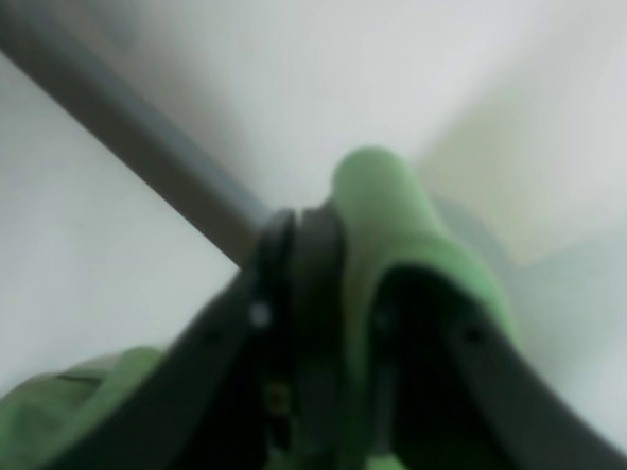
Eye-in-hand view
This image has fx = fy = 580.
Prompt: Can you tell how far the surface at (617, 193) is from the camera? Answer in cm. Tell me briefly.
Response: It's roughly 39.9 centimetres from the lens.

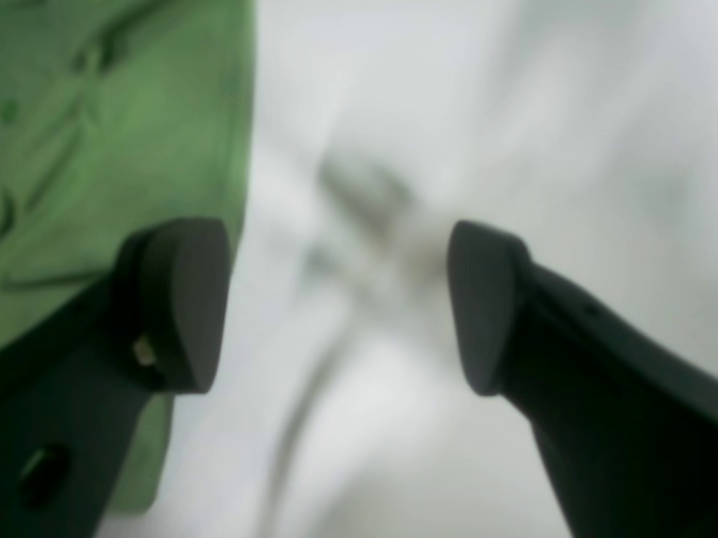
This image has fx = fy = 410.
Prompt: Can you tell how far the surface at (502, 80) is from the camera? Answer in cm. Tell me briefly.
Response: It's roughly 18.2 centimetres from the lens.

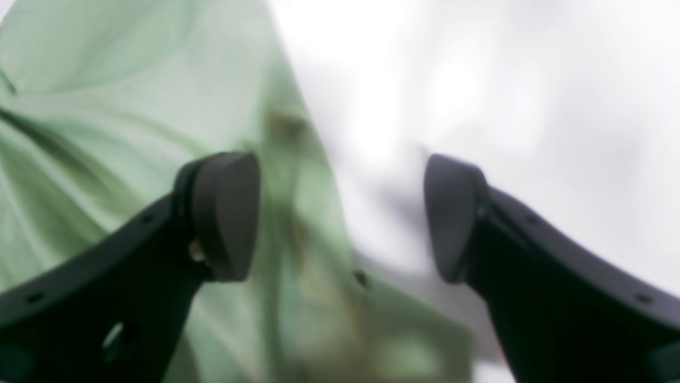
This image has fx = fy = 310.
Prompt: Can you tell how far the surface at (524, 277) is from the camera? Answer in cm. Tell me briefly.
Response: It's roughly 6.4 centimetres from the lens.

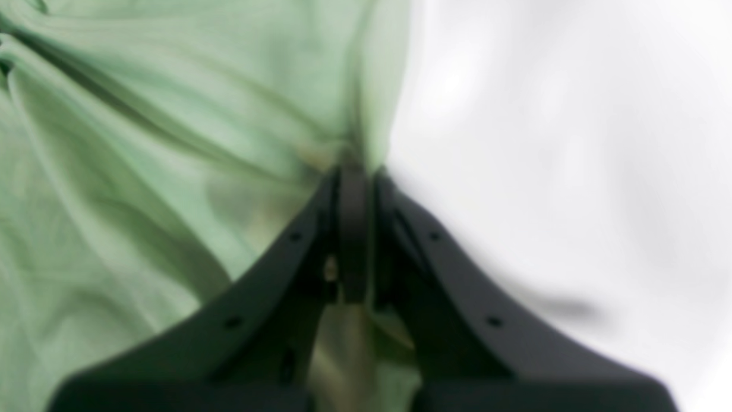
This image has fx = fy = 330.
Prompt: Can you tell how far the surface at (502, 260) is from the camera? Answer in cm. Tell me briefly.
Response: It's roughly 11.0 centimetres from the lens.

